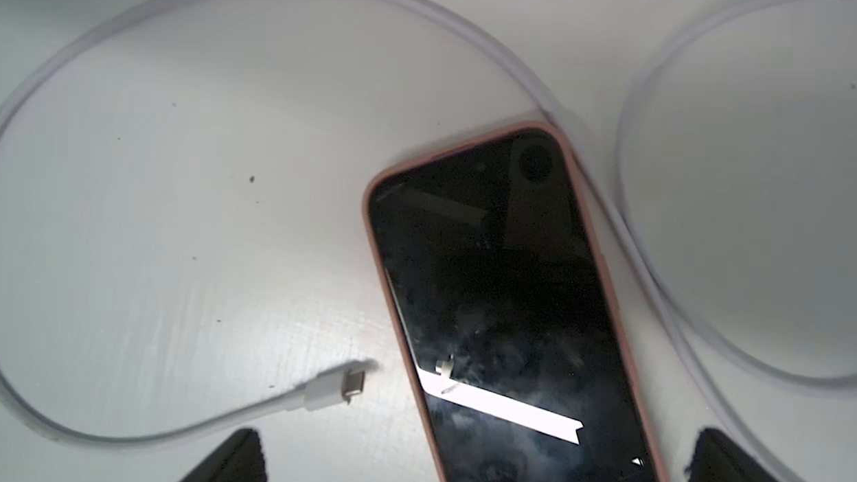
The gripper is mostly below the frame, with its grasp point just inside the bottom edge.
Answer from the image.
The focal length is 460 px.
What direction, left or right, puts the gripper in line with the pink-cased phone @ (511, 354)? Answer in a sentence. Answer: That's right.
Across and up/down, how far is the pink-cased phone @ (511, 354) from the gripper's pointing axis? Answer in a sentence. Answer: Move the gripper 1.1 centimeters to the right and 3.0 centimeters down.
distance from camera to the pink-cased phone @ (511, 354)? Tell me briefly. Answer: Around 15.9 centimeters.
